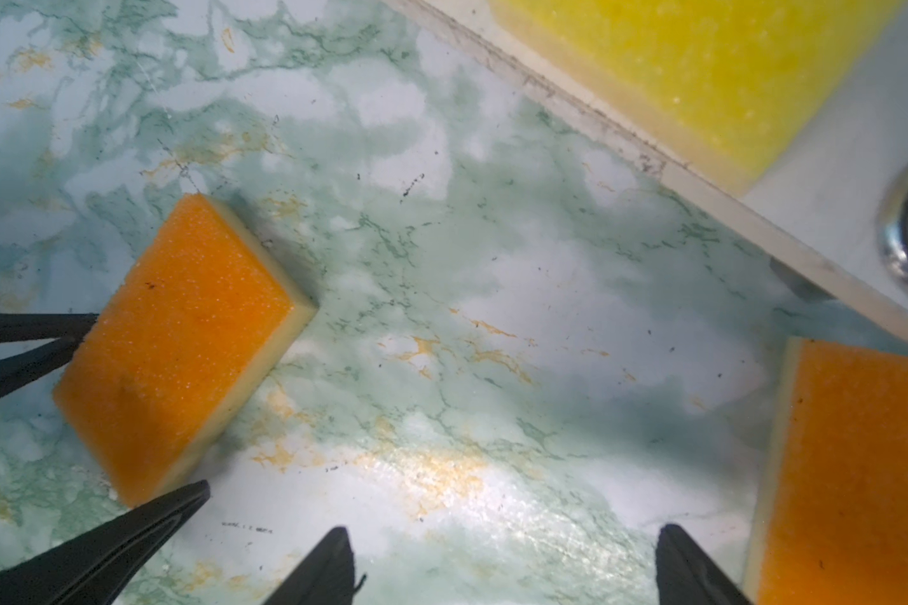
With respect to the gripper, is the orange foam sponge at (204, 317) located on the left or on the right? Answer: Left.
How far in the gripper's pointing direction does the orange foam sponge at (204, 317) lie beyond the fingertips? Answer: About 9.7cm along the axis.
